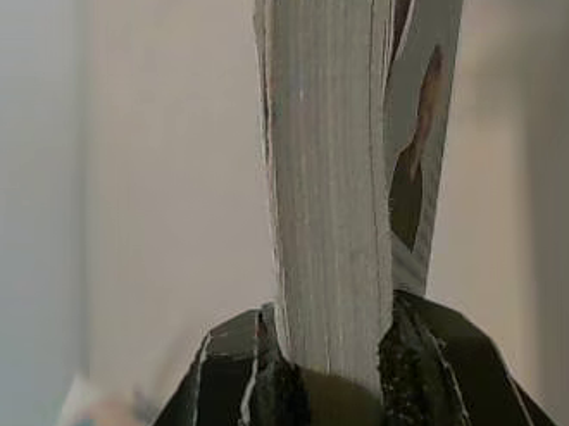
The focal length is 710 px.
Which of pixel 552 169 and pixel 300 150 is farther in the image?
pixel 552 169

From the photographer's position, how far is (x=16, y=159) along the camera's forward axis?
0.87 meters

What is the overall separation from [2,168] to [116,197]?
0.19m

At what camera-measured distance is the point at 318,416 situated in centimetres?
7.4

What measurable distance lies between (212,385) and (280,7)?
0.04 metres

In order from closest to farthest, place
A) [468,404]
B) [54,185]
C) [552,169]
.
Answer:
[468,404], [552,169], [54,185]

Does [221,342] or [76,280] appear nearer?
[221,342]

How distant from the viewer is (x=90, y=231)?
829 mm

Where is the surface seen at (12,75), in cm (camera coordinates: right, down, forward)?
(-33.6, -17.0, 87.1)

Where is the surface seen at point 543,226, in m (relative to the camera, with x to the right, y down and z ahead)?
(0.098, 0.006, 0.270)

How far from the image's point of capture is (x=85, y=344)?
843 mm

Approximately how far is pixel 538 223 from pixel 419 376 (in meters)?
0.22

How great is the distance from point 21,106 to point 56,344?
11.82 inches

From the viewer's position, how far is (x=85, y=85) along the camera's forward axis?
855 millimetres

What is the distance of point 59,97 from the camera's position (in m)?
0.90

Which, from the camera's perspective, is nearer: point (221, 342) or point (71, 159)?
point (221, 342)

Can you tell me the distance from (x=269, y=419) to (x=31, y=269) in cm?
85.8

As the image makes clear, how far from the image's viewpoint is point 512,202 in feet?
0.93

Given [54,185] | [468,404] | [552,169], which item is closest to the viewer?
[468,404]

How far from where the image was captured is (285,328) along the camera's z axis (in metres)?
0.08

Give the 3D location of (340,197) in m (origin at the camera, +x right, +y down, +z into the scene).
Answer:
(0.006, -0.001, 0.075)

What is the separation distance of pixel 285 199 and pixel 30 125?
2.846 ft

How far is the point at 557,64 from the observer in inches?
10.68
